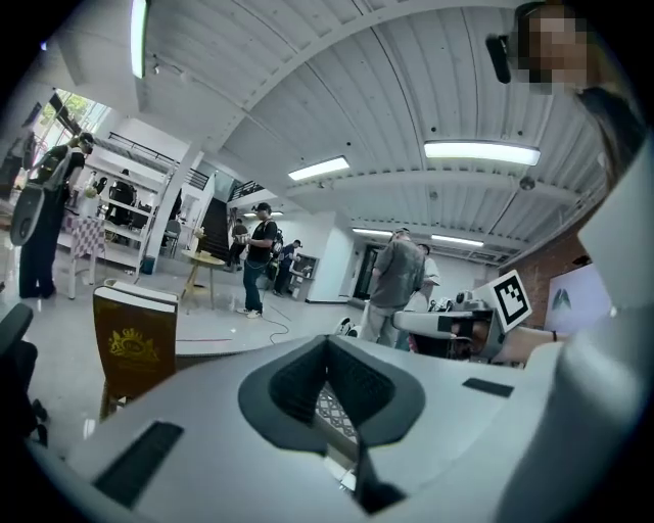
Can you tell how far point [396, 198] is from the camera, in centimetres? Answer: approx. 292.5 cm
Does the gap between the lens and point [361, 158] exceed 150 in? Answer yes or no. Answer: no
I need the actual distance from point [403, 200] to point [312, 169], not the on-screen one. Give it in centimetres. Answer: approx. 199.7 cm
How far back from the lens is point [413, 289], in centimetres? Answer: approx. 128.1 cm
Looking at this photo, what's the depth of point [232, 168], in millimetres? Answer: approx. 2837 mm
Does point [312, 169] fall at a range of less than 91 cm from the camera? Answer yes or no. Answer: no
